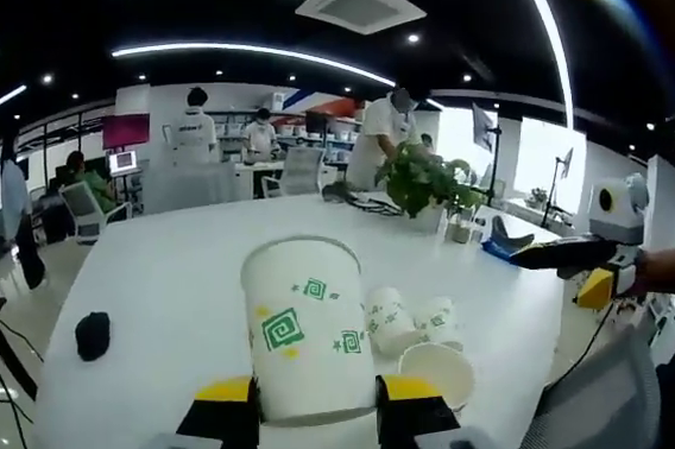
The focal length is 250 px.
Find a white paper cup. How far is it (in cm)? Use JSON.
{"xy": [306, 329], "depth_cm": 9.4}
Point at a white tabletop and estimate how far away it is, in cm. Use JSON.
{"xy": [168, 284], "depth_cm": 43.7}
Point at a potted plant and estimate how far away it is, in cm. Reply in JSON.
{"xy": [426, 182], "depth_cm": 71.1}
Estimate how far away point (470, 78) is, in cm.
316.7
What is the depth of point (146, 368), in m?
0.252
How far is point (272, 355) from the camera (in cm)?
9.1
